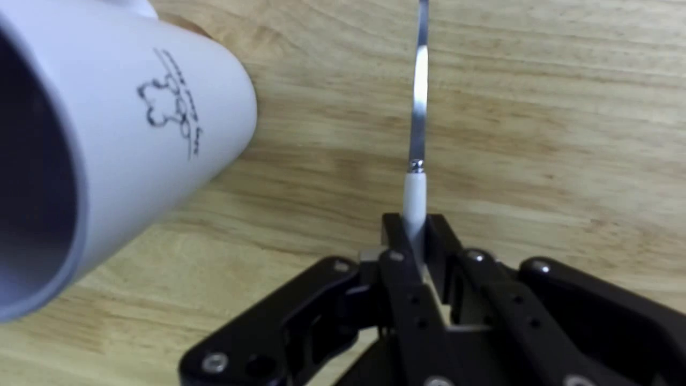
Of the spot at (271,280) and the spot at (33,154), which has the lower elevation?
the spot at (271,280)
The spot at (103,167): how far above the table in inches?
4.9 in
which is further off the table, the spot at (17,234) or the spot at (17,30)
the spot at (17,30)
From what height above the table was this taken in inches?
7.7 in
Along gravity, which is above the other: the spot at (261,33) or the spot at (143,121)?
the spot at (143,121)
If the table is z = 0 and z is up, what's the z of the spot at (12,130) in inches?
3.0 in
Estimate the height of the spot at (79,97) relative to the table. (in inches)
5.0 in
